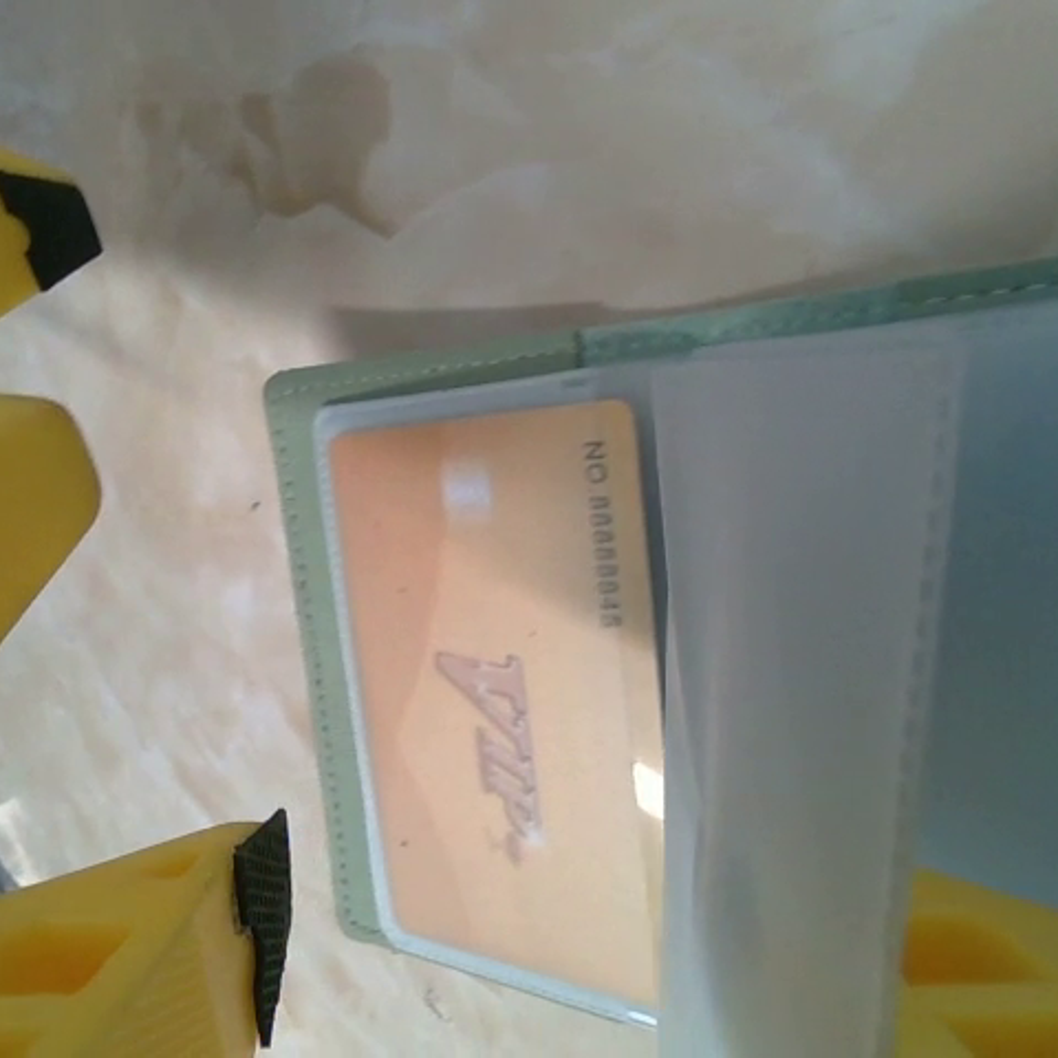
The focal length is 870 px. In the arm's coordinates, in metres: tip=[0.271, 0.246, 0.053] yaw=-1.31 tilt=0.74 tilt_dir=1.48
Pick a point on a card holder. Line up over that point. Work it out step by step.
Card holder: at (446, 364)
Where the gripper would land: (639, 765)
Error right in the image ≈ -0.040 m
Error up in the image ≈ 0.052 m
Image right, in the arm's axes = (cos(yaw), sin(yaw)) = (cos(-1.31), sin(-1.31)) = (0.258, -0.966)
Image up, in the arm's axes = (-sin(yaw), cos(yaw)) = (0.966, 0.258)
Move = error right × image right + error up × image up = -0.040 × (0.258, -0.966) + 0.052 × (0.966, 0.258) = (0.040, 0.052) m
Target = tip + move = (0.271, 0.246) + (0.040, 0.052) = (0.311, 0.298) m
Distance to move = √(0.040² + 0.052²) = 0.066 m
Lined up already (within 0.02 m)? 0.066 ≥ 0.02, so no
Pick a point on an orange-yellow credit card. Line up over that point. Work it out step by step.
Orange-yellow credit card: at (490, 706)
Where the gripper would land: (639, 765)
Error right in the image ≈ -0.024 m
Error up in the image ≈ 0.001 m
Image right, in the arm's axes = (cos(yaw), sin(yaw)) = (cos(-1.31), sin(-1.31)) = (0.258, -0.966)
Image up, in the arm's axes = (-sin(yaw), cos(yaw)) = (0.966, 0.258)
Move = error right × image right + error up × image up = -0.024 × (0.258, -0.966) + 0.001 × (0.966, 0.258) = (-0.005, 0.023) m
Target = tip + move = (0.271, 0.246) + (-0.005, 0.023) = (0.266, 0.269) m
Distance to move = √((-0.005)² + 0.023²) = 0.024 m
Lined up already (within 0.02 m)? 0.024 ≥ 0.02, so no
